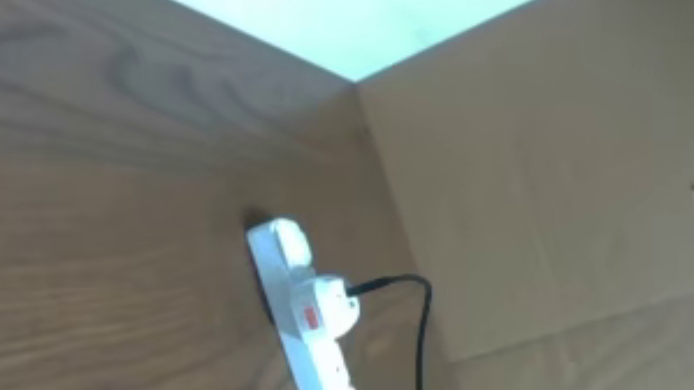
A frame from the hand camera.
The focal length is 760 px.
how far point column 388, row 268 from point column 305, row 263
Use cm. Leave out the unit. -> 30.9
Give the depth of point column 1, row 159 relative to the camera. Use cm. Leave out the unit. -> 41.7
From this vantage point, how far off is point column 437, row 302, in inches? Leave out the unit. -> 40.3
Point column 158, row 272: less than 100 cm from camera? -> yes
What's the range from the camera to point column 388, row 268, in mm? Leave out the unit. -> 932
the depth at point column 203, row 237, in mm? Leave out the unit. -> 572
